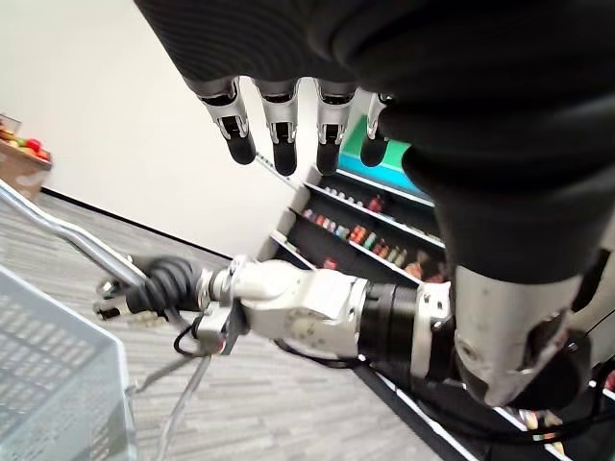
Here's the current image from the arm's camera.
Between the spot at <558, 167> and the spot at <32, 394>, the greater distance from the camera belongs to the spot at <32, 394>.
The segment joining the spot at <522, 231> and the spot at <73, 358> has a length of 18.2 inches.
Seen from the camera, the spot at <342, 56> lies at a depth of 2.5 inches.
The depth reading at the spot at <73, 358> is 13.7 inches.
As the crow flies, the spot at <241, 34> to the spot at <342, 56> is 1.1 inches.
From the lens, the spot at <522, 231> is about 3.4 inches away.
